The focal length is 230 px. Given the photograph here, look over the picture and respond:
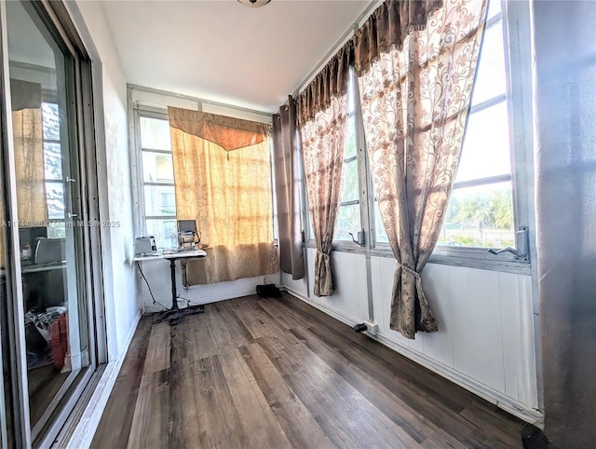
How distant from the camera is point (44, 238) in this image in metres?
1.17

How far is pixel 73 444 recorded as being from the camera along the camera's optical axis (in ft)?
3.37

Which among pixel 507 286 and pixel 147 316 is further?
pixel 147 316

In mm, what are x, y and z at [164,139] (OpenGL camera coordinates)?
(-1801, 1148, -3064)

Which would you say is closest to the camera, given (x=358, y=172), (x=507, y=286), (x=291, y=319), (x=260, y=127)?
(x=507, y=286)

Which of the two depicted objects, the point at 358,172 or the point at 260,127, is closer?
the point at 358,172

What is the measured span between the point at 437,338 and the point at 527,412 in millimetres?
470

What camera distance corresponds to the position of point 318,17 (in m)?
1.95

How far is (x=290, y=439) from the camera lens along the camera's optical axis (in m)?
1.10

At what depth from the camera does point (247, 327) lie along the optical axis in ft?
7.80

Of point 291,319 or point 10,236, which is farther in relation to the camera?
point 291,319

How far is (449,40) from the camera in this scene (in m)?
1.29

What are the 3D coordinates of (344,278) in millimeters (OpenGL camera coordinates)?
(474, -551, -2338)

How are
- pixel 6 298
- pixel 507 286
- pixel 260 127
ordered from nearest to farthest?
1. pixel 6 298
2. pixel 507 286
3. pixel 260 127

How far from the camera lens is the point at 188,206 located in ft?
9.82

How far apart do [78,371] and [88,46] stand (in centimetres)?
218

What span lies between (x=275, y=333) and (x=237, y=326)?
0.46 metres

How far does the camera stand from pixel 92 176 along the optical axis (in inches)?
65.3

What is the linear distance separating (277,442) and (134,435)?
74cm

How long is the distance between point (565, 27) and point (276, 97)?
2862 millimetres

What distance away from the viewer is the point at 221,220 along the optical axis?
321 centimetres

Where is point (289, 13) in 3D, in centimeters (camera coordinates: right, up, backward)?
(-7, 176, -190)

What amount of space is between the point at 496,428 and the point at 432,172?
4.40 feet
